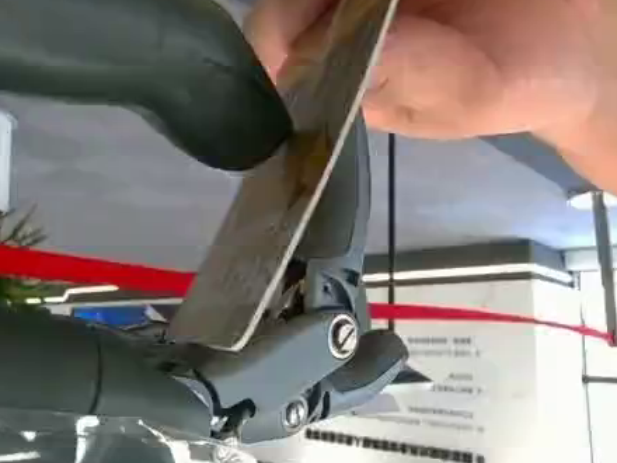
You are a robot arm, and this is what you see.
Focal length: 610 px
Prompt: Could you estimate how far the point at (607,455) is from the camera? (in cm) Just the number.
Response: 526

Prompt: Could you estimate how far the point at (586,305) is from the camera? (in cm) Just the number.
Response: 551

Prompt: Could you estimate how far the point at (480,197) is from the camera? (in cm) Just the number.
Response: 408

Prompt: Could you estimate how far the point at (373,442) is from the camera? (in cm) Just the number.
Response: 583

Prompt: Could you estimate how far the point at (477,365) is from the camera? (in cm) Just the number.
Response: 534

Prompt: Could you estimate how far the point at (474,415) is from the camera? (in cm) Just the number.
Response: 527

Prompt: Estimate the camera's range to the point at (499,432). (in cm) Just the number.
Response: 510

